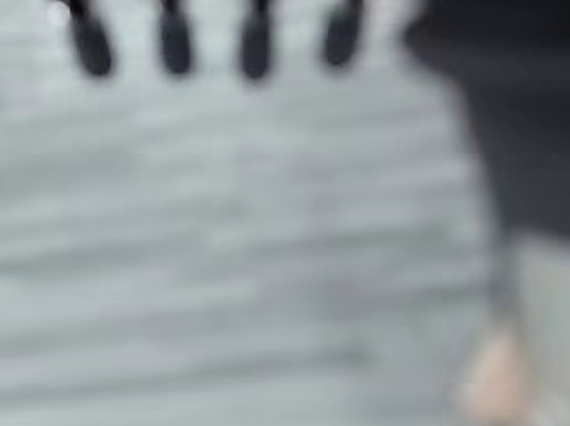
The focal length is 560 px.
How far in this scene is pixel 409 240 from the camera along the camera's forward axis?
70.9 centimetres

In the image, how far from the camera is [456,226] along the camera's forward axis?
723mm

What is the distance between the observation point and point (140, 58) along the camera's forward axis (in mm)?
1033

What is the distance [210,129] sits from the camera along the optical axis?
886 millimetres

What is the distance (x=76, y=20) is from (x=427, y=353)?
1.647 ft

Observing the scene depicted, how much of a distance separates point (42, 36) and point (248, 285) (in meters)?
0.746

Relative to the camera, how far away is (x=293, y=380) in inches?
22.74

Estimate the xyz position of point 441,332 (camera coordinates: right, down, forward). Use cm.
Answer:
(16.7, 12.9, 61.3)

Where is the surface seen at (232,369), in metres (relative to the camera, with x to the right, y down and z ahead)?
(-0.057, 0.170, 0.589)

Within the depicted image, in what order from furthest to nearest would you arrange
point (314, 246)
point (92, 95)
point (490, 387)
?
point (92, 95), point (314, 246), point (490, 387)

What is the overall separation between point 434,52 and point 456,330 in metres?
0.527

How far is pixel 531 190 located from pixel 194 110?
816mm

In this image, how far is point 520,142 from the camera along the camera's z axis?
0.140 metres

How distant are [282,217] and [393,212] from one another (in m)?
0.142

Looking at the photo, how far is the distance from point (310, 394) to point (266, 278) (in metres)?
0.163

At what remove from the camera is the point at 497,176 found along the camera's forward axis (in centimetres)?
15.1

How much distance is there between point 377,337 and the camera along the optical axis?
2.008ft

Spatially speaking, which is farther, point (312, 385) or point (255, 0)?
point (312, 385)

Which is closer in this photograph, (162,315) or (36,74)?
(162,315)

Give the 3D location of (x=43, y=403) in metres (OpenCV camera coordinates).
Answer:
(-0.261, 0.207, 0.569)

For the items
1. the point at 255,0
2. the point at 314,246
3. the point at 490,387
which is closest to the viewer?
the point at 255,0

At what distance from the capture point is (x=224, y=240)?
0.725 meters

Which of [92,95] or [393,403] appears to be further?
[92,95]
